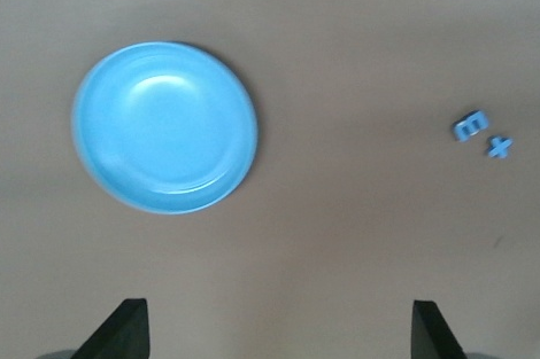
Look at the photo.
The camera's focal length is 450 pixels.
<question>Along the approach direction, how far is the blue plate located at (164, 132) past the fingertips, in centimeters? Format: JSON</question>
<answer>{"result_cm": 35.9}</answer>
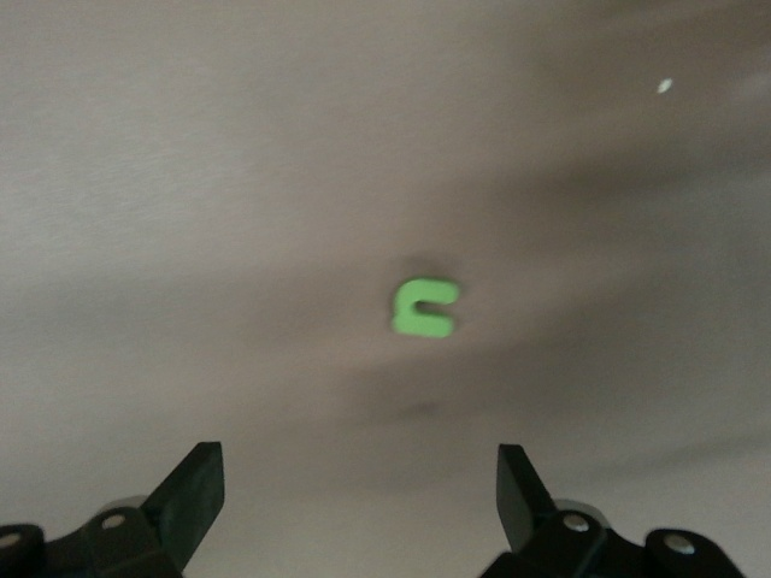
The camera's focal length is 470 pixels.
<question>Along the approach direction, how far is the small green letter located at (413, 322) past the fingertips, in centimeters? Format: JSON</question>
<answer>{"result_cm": 3.0}</answer>
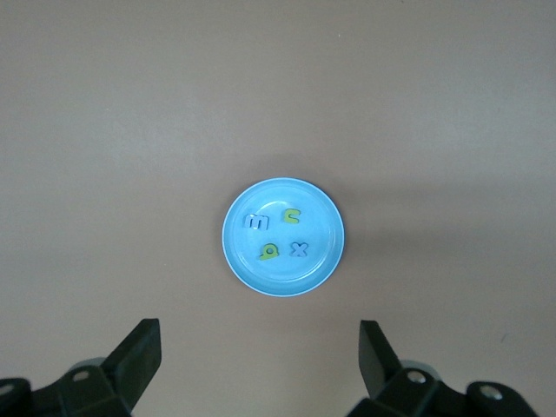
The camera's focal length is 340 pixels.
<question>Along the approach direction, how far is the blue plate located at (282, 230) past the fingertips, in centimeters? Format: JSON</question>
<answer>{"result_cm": 40.7}</answer>
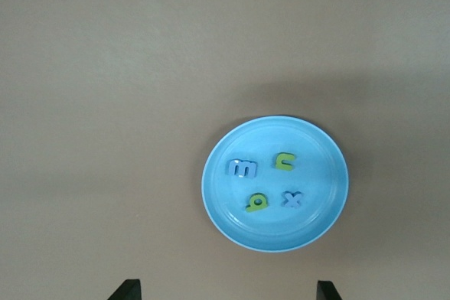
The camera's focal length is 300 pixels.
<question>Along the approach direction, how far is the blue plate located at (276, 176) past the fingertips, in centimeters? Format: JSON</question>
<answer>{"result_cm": 26.3}</answer>
